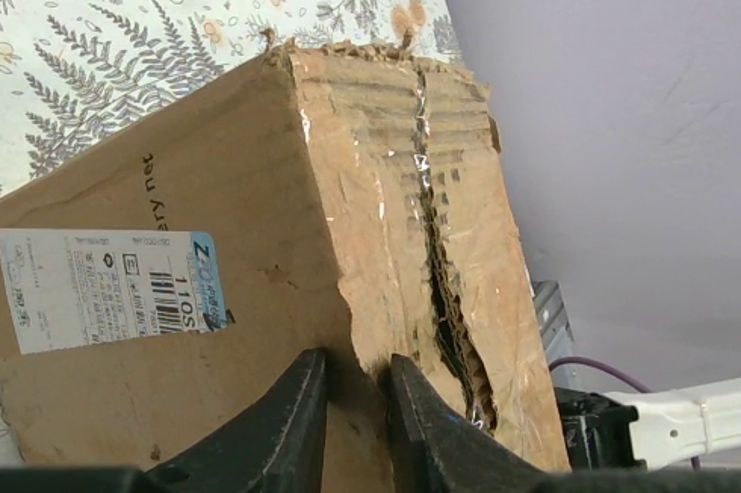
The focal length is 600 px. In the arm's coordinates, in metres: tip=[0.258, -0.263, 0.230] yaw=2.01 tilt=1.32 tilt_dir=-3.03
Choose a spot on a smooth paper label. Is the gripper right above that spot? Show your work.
Smooth paper label: pixel (80, 288)
Where the gripper would land: (11, 407)
Gap right in the picture ≈ -0.027 m (measured parallel to the ground, though from here the point appears right of the landing spot)
Gap up in the picture ≈ 0.032 m
Picture right, in the arm's axes = (cos(yaw), sin(yaw)) = (cos(2.01), sin(2.01)) = (-0.425, 0.905)
Picture up, in the arm's axes = (-sin(yaw), cos(yaw)) = (-0.905, -0.425)
Move = gap right × picture right + gap up × picture up = -0.027 × (-0.425, 0.905) + 0.032 × (-0.905, -0.425) = (-0.017, -0.038) m
Target = tip + move = (0.258, -0.263) + (-0.017, -0.038) = (0.241, -0.301) m
Length of the move = √((-0.017)² + (-0.038)²) = 0.042 m
Lined up (within 0.02 m)? 0.042 ≥ 0.02, so no
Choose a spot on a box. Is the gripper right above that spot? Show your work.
Box: pixel (336, 168)
Where the gripper would land: (11, 407)
Gap right in the picture ≈ -0.022 m (measured parallel to the ground, though from here the point appears right of the landing spot)
Gap up in the picture ≈ 0.043 m
Picture right, in the arm's axes = (cos(yaw), sin(yaw)) = (cos(2.01), sin(2.01)) = (-0.425, 0.905)
Picture up, in the arm's axes = (-sin(yaw), cos(yaw)) = (-0.905, -0.425)
Move = gap right × picture right + gap up × picture up = -0.022 × (-0.425, 0.905) + 0.043 × (-0.905, -0.425) = (-0.030, -0.038) m
Target = tip + move = (0.258, -0.263) + (-0.030, -0.038) = (0.228, -0.301) m
Length of the move = √((-0.030)² + (-0.038)²) = 0.048 m
Lined up (within 0.02 m)? 0.048 ≥ 0.02, so no
